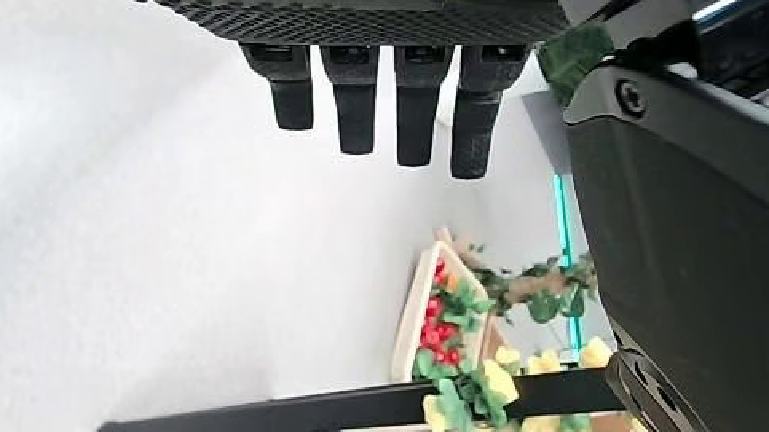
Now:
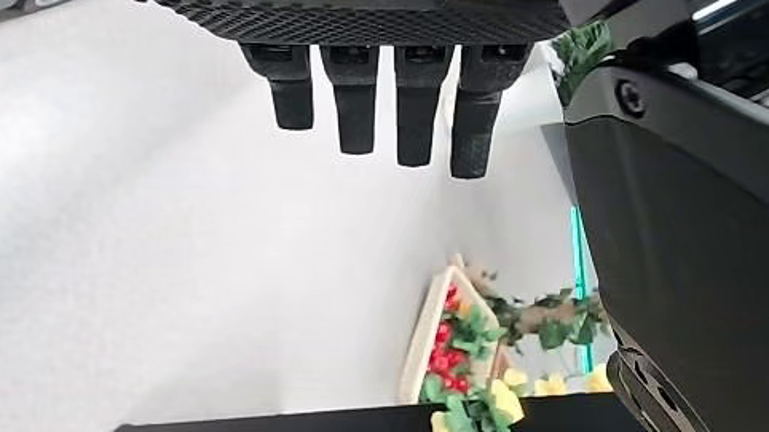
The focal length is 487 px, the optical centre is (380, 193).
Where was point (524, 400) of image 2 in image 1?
[517, 380]
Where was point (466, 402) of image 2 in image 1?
[458, 382]
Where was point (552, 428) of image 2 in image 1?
[547, 407]
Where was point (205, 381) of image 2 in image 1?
[191, 373]
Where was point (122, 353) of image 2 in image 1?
[100, 349]
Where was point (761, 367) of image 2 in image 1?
on the gripper
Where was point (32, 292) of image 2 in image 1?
out of view
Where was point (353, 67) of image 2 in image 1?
on the gripper
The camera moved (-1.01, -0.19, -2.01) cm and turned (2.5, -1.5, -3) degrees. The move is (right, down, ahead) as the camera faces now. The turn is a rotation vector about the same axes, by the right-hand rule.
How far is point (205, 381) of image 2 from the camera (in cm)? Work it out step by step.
In image 1: (191, 373)
Lens distortion: small
Corrected for the turn = (191, 373) rotated by (-2.5, 1.5, 3) degrees = (193, 386)
Parallax in x = 193 - 205 = -12 px
Pixels from centre = 193 - 380 = -187 px
Depth = (focal length * move right - pixels from centre * move ahead) / parallax = (487 * (-1.01) - (-187) * (-2.01)) / (-12) = (-491.87 - 375.87) / (-12) = -867.74 / (-12) = 72.3 cm
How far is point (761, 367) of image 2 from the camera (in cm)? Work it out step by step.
In image 1: it moves with the camera, so can't triangulate
Depth ~ 5.9 cm
